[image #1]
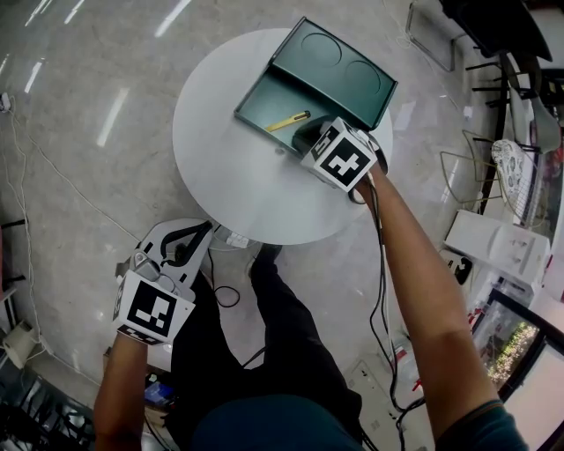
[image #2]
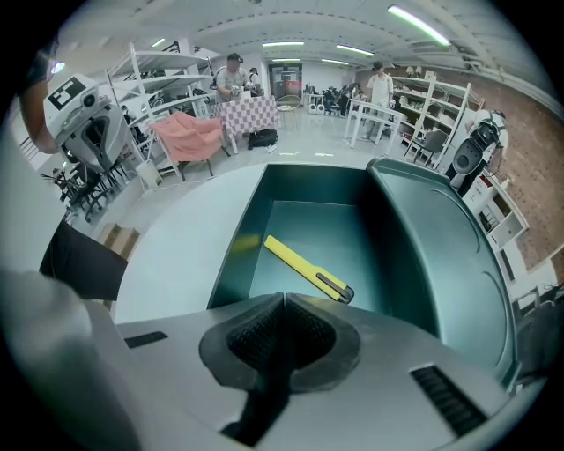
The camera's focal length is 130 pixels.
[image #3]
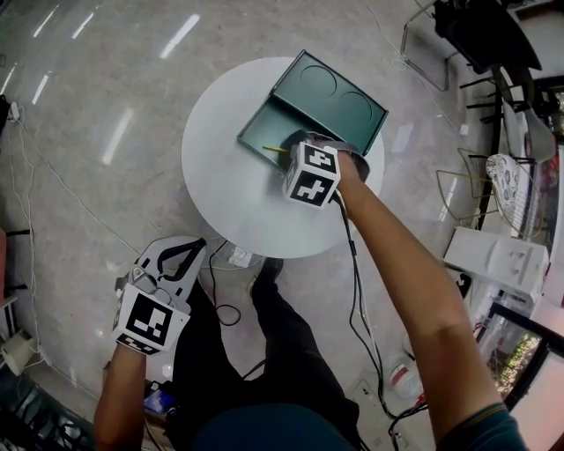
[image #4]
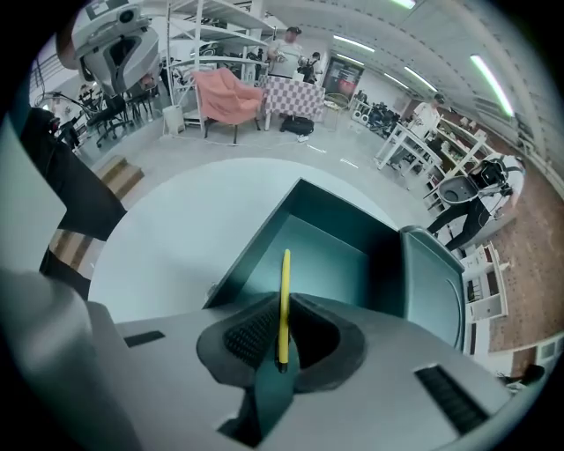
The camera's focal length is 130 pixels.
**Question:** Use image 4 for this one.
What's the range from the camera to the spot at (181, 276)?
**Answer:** 0.12 metres

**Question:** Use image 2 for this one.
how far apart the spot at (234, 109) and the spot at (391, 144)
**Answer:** 2.72 metres

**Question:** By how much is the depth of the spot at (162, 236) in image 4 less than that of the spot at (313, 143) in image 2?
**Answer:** 2.12 metres

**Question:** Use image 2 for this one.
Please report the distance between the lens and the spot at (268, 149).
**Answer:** 1.98 metres

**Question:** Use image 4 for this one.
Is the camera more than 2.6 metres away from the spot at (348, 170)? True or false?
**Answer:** false

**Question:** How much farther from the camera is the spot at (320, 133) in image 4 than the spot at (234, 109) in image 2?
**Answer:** 0.81 metres

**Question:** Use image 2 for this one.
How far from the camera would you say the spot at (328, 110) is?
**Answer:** 4.54 metres

